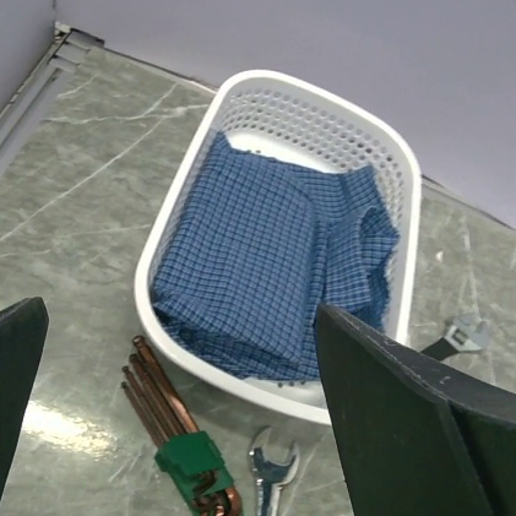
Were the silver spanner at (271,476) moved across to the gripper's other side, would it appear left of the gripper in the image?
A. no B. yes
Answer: B
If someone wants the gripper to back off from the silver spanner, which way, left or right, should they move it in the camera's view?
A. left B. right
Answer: A
